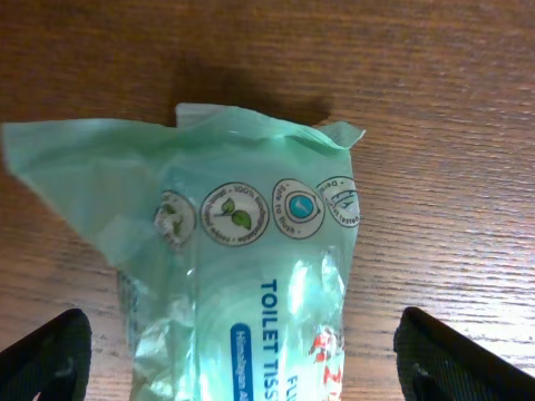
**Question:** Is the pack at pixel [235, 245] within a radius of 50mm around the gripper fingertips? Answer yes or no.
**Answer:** Yes

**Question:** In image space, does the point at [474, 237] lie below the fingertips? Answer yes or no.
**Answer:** No

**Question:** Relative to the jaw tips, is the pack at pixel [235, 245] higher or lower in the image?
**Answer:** Higher

